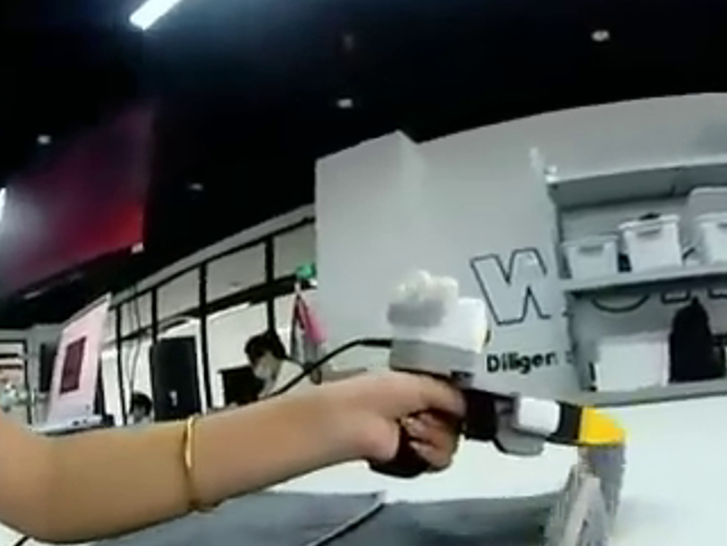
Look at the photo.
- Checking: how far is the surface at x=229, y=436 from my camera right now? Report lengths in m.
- Depth: 0.286 m.
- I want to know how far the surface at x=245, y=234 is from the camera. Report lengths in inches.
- Close to 192.7 in.
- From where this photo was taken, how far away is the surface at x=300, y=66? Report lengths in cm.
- The camera is 264.8 cm from the surface at x=300, y=66.
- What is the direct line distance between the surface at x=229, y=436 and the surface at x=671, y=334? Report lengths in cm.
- Around 247.7 cm, point to point.
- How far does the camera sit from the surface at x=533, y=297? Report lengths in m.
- The depth is 2.813 m.
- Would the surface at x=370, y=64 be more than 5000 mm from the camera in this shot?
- No.
